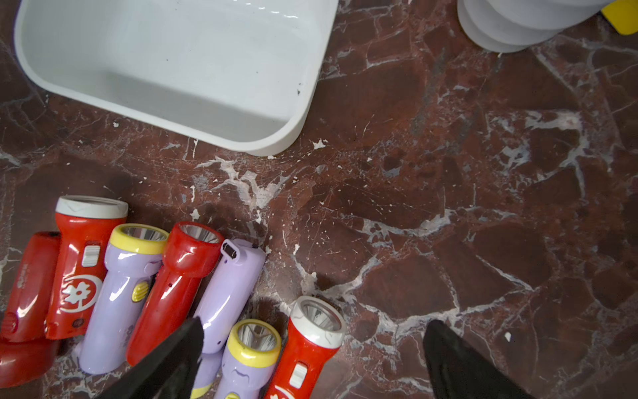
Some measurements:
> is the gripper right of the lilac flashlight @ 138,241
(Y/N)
Y
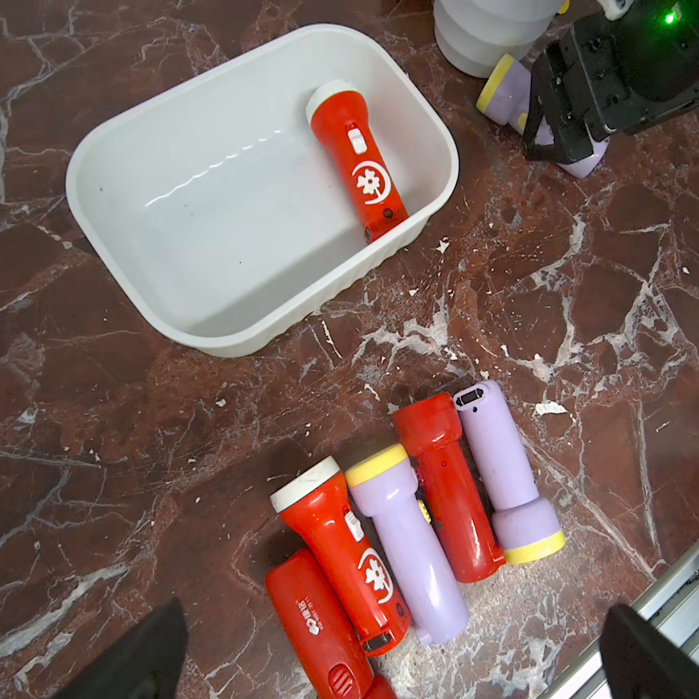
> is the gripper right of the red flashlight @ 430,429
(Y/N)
N
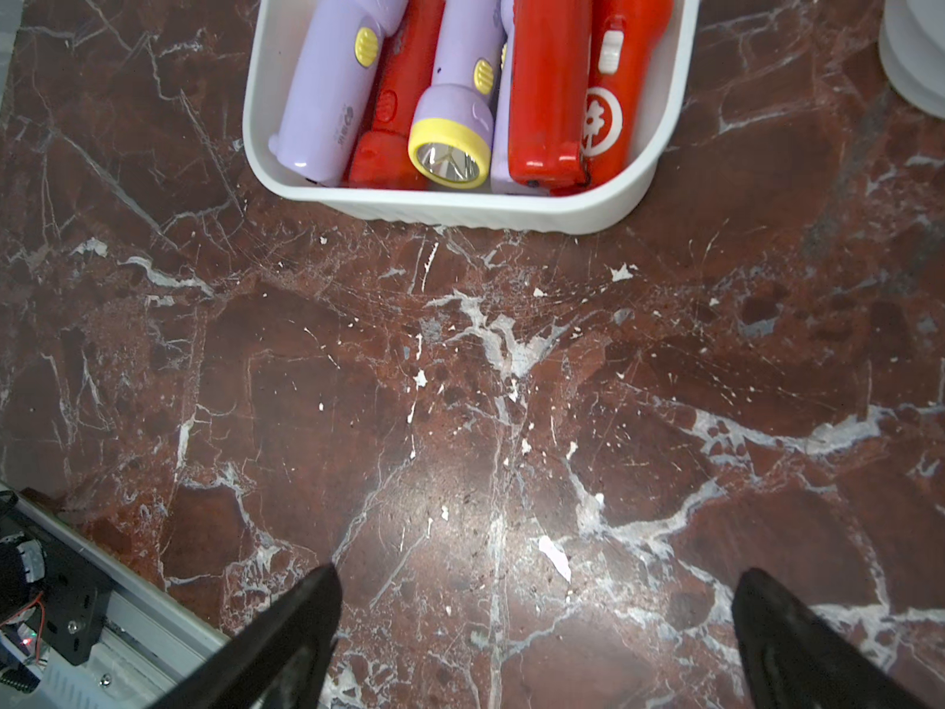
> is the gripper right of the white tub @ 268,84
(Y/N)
Y
